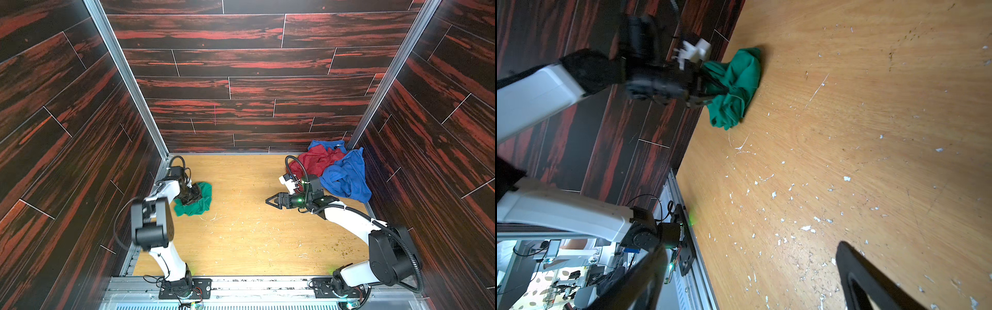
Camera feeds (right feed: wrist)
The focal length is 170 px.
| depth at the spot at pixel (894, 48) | 0.202 m |
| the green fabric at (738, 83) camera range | 0.397 m |
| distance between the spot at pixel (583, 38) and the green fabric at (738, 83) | 0.456 m |
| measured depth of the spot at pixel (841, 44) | 0.257 m |
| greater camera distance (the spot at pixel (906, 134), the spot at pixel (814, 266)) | the spot at pixel (814, 266) |
